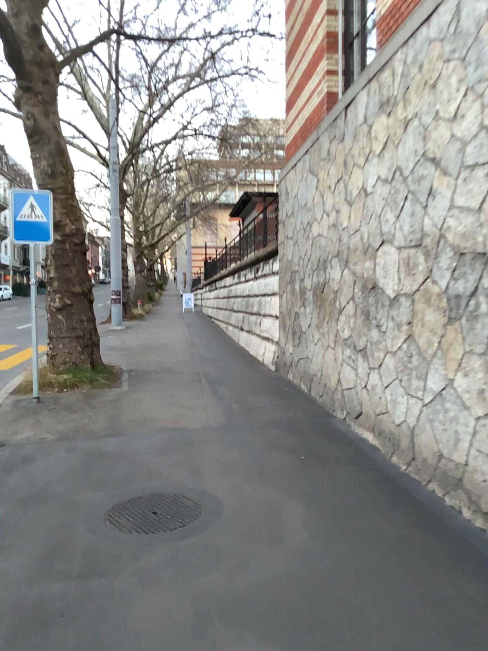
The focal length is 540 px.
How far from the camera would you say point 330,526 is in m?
3.47

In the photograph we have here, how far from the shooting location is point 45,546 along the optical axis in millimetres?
3309

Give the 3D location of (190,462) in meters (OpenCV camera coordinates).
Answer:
(-0.47, 1.28, 4.77)

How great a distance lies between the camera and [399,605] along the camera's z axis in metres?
2.61

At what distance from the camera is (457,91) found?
360 centimetres

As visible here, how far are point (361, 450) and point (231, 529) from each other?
1.91 m

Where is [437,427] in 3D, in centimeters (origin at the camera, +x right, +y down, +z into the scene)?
(145, 81, 400)

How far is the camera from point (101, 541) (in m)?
3.36

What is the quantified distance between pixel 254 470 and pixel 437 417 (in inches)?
61.2

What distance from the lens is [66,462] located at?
188 inches

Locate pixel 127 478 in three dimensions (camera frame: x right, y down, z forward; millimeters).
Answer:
(-952, 1312, 4414)

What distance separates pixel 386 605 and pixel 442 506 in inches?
50.2

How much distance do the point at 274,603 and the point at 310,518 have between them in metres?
0.97

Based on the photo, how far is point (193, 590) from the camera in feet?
9.18

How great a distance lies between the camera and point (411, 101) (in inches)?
171

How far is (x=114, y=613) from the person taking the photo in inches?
103
